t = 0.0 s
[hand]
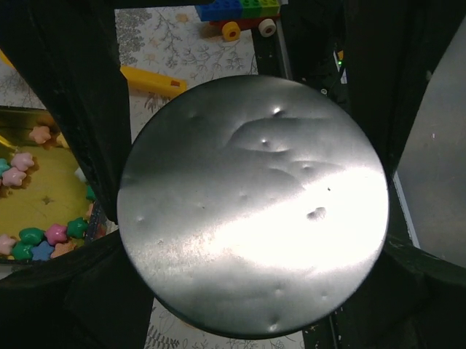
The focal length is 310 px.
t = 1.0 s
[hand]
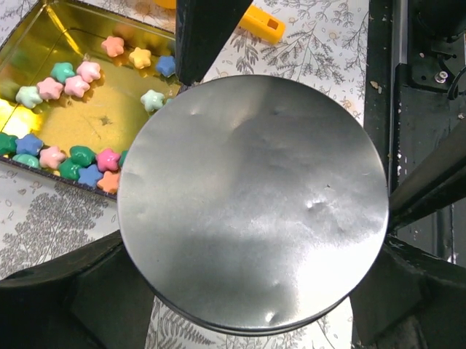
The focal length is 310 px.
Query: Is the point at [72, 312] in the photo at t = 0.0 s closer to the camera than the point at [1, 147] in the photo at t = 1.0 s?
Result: yes
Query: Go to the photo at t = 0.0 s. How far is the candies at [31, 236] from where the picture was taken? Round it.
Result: 35 centimeters
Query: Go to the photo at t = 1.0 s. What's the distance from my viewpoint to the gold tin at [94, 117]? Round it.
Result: 34 centimeters
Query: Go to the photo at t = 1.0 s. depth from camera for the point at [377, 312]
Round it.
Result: 10 centimeters
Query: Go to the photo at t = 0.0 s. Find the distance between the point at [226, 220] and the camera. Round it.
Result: 9 centimeters
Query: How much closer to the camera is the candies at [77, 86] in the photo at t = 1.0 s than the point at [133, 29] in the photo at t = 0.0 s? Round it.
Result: 16 centimeters
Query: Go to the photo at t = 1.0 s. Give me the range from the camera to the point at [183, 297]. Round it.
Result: 8 centimeters
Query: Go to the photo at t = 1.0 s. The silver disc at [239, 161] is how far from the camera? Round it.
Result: 10 centimeters
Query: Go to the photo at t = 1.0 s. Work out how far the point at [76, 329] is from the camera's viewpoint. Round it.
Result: 8 centimeters
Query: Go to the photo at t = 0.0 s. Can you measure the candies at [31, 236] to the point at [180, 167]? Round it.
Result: 34 centimeters
